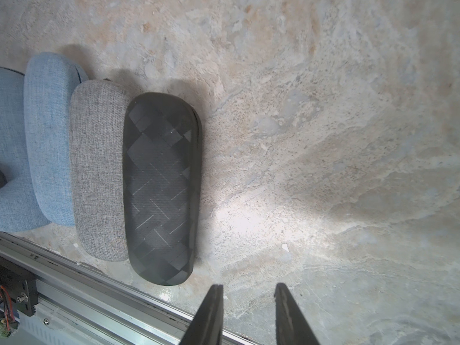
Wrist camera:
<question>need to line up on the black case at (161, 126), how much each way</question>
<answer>2.6 inches to the left / 2.1 inches up</answer>
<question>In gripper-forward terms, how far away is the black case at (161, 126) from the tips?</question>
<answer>Around 3.4 inches</answer>
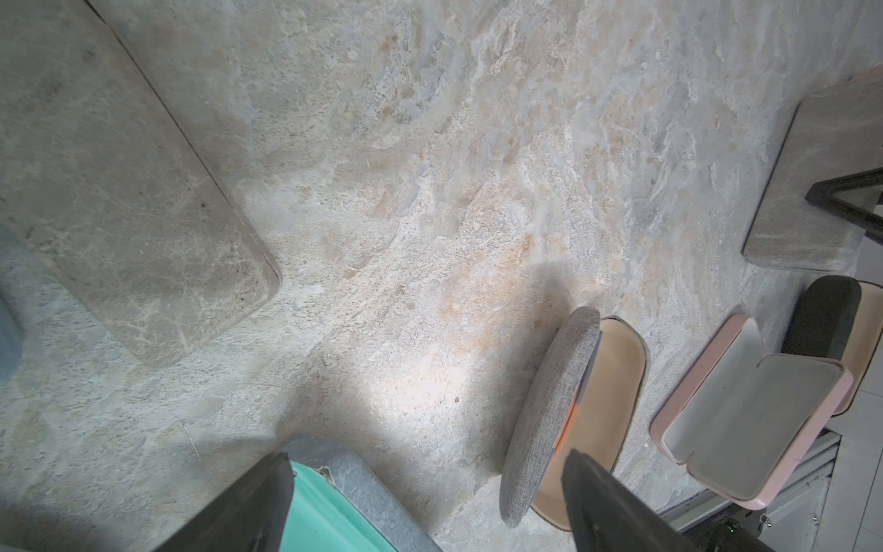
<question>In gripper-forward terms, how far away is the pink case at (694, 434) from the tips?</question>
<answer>Around 6.8 inches</answer>
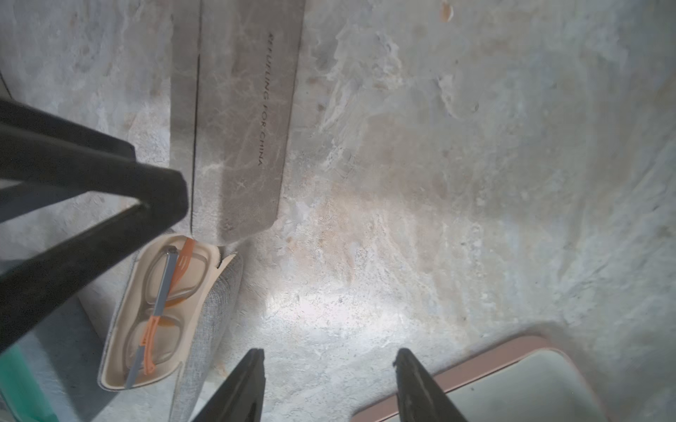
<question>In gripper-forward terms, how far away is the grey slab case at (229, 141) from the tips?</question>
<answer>Around 2.4 inches</answer>
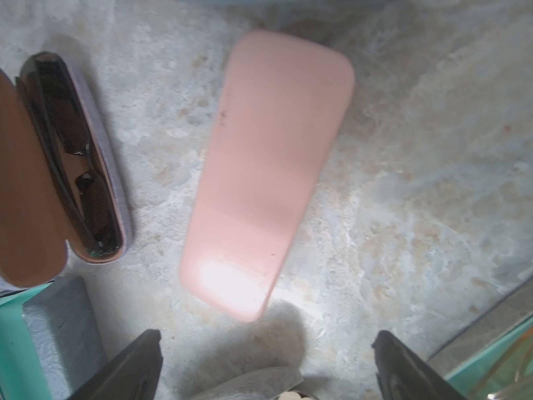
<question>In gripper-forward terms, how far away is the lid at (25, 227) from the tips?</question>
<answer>Around 3.1 inches</answer>
